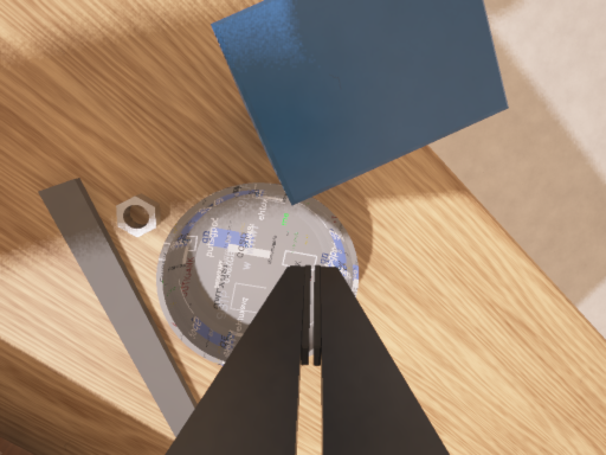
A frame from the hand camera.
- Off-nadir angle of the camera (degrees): 16
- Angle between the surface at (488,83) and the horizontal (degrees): 0
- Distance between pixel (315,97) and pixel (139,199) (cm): 12.1
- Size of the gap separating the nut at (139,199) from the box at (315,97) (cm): 5.4
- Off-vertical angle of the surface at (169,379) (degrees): 90
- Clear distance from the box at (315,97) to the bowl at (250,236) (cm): 0.7
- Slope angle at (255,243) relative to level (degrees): 0
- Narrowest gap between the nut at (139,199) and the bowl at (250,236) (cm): 1.1
